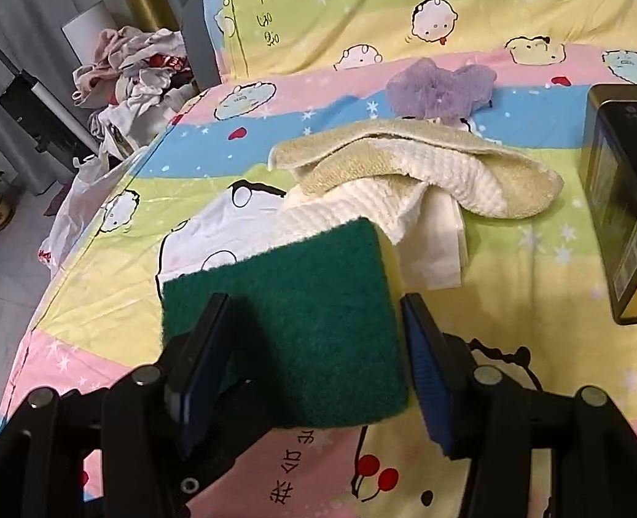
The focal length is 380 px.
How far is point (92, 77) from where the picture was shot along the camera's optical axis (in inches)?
23.23

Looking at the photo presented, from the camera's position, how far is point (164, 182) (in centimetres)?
44.0

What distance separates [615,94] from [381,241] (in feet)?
0.733

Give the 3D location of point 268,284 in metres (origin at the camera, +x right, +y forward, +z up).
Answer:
(-0.016, 0.120, -0.008)

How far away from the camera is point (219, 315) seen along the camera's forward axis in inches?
4.03

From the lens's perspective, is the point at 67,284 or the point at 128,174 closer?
the point at 67,284

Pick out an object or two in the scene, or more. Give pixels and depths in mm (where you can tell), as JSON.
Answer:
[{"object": "cream folded towel", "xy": [415, 169], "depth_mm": 212}, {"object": "sheet", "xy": [532, 451]}]

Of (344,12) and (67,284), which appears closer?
(67,284)

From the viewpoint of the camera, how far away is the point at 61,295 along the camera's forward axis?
14.43 inches

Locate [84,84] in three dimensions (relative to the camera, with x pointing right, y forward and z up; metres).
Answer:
(-0.485, 0.604, 0.340)

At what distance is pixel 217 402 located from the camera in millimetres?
92

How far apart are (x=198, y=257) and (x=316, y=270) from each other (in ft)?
0.849

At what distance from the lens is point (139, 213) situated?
417mm

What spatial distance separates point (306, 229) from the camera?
209mm

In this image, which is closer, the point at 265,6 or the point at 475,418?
the point at 475,418

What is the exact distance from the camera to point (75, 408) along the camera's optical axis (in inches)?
2.66

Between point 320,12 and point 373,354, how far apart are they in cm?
56.5

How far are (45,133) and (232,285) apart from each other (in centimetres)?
134.5
